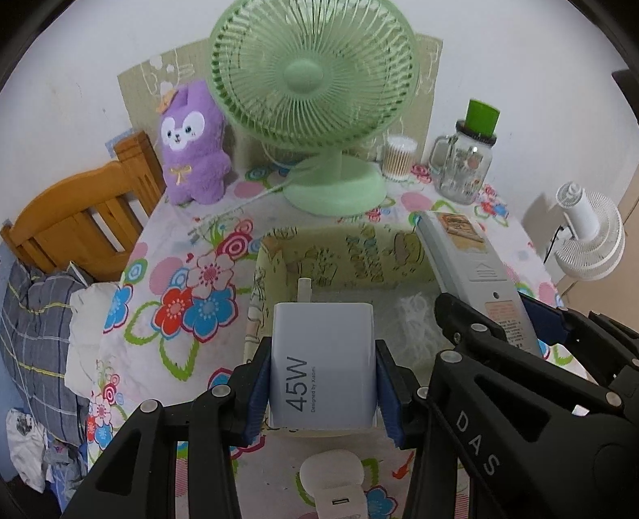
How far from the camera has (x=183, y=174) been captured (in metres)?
0.354

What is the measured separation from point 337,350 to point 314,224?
0.905 ft

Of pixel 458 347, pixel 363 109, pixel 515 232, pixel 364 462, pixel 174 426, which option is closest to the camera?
pixel 174 426

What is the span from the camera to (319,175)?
382 mm

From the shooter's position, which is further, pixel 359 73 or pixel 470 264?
pixel 359 73

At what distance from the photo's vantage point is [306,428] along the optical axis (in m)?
0.083

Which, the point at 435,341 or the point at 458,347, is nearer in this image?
the point at 458,347

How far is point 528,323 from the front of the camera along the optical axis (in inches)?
3.84

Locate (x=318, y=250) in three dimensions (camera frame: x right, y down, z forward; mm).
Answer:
(-1, -8, 224)

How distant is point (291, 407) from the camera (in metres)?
0.087

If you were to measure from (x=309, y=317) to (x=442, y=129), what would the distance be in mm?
507

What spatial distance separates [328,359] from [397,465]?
175 mm

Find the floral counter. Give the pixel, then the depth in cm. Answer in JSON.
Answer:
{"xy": [164, 255], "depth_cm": 33.3}

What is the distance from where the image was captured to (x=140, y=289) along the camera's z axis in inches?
11.54

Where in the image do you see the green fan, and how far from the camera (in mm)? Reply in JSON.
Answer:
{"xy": [314, 96], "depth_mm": 198}

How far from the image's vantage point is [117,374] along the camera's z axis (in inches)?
8.35

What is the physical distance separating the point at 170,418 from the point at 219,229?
13.10 inches

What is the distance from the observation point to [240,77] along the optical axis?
0.619 feet

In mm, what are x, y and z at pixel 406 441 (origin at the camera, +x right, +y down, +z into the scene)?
(26, 54, 57)
